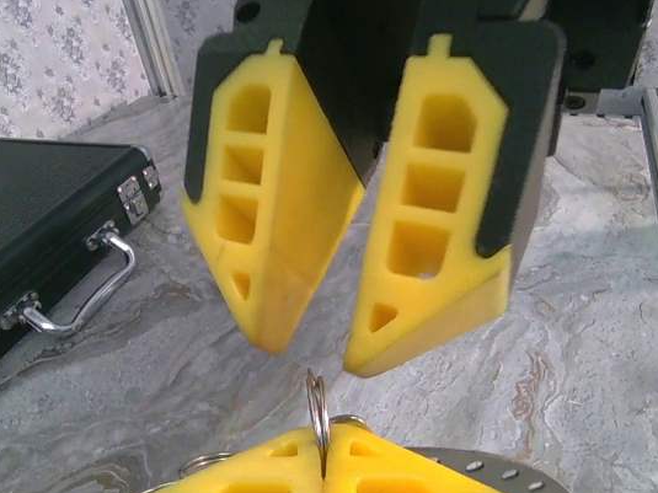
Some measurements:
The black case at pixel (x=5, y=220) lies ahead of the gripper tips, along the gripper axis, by 11.4 inches.
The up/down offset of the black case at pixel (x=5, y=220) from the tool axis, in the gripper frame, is 2.1 inches down.
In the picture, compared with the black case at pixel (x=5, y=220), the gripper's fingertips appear lower.
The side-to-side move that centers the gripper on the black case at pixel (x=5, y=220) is 9.8 inches left.
